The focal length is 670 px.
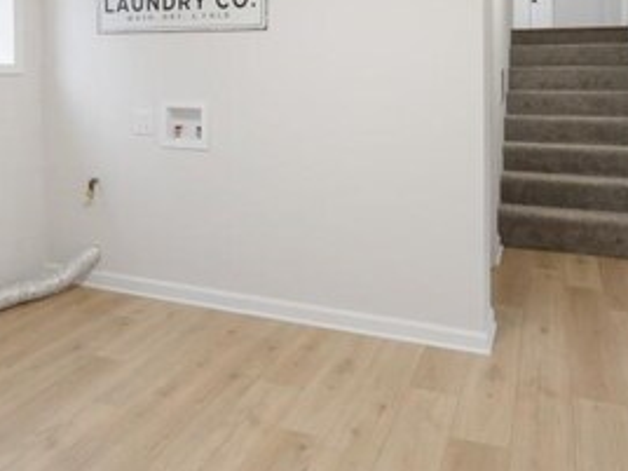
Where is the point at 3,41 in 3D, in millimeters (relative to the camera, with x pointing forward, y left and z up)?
(3768, 1846, 1159)

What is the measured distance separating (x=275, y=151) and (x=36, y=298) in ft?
5.33

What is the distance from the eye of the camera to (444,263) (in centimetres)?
327

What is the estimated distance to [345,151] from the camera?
3370 millimetres

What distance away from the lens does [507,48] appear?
6242 millimetres

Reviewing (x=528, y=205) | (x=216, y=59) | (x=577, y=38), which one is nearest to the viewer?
(x=216, y=59)

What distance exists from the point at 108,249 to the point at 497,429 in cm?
247

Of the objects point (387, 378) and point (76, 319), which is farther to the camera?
point (76, 319)

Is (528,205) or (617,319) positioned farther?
(528,205)

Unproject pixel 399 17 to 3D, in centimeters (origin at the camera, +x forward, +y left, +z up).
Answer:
(314, -41, 106)

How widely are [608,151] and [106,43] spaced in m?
3.93

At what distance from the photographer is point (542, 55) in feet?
21.8

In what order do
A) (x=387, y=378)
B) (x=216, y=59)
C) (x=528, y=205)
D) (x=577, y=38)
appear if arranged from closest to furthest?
(x=387, y=378), (x=216, y=59), (x=528, y=205), (x=577, y=38)

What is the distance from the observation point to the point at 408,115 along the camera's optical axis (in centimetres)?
321

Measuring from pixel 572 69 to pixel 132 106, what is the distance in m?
4.30

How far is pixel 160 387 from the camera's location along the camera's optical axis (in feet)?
9.43

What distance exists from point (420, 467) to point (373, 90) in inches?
68.4

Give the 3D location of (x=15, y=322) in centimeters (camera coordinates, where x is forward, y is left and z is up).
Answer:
(354, 159, -44)

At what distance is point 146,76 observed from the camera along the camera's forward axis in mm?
3739

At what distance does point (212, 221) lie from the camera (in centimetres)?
374

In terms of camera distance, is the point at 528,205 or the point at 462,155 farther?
the point at 528,205

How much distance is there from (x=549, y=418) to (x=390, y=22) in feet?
6.07

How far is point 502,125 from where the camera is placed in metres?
5.70
